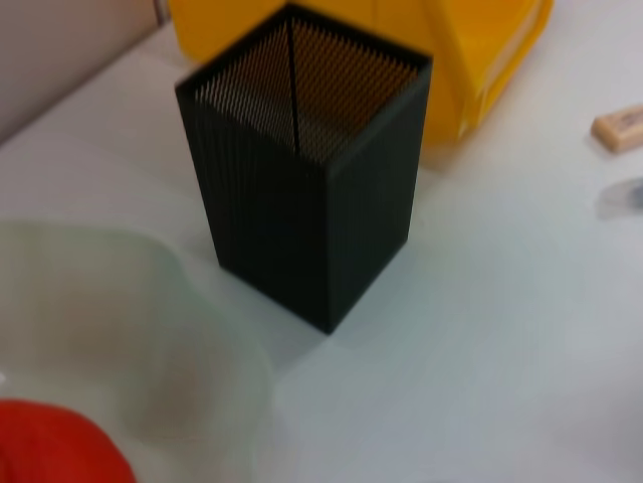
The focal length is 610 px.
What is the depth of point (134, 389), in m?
0.274
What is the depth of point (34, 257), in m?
0.264
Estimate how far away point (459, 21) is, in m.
0.414
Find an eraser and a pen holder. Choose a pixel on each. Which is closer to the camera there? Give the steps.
Eraser: pixel (621, 129), depth ≈ 35.1 cm
Pen holder: pixel (322, 201), depth ≈ 21.7 cm
Depths: 21.7 < 35.1
Closer: pen holder
